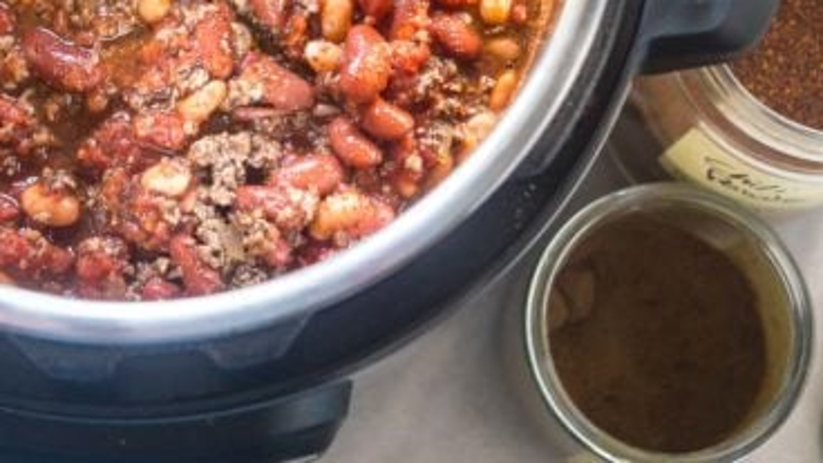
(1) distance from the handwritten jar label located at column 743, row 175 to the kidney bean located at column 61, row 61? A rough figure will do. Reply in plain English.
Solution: Just about 19 cm.
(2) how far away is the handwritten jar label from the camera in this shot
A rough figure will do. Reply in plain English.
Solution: I'd estimate 66 cm.
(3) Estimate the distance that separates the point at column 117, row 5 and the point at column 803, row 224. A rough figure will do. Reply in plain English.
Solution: Straight line: 22 cm.
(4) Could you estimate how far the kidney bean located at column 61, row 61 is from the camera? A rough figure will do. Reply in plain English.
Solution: About 62 cm.
